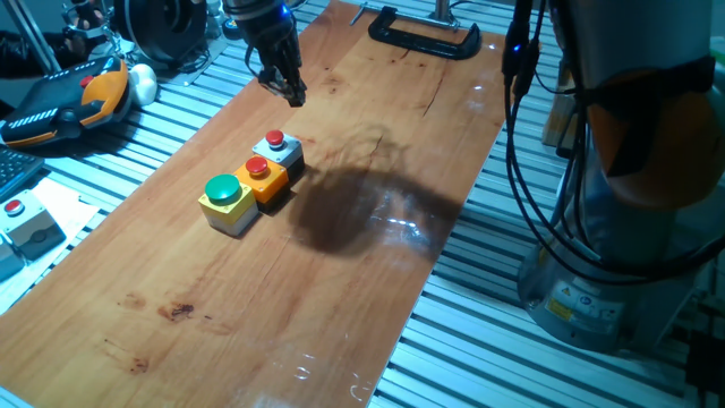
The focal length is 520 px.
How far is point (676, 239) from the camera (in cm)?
65.7
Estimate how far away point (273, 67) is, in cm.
76.0
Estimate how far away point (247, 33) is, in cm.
72.4
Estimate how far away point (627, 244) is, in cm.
65.3
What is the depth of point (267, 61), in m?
0.751
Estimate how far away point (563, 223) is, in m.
0.704
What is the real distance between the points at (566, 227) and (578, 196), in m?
0.043
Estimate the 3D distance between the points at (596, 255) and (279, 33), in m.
0.518
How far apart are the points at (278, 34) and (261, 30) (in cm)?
2.5
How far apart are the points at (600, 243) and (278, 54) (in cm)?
51.3
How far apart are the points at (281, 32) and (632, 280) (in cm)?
57.3
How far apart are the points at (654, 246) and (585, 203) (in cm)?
9.6
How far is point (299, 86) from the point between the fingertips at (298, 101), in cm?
2.7
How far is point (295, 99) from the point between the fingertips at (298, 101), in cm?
2.8
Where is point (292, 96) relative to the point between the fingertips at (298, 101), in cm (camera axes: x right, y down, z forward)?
-0.5, -0.1, -3.2
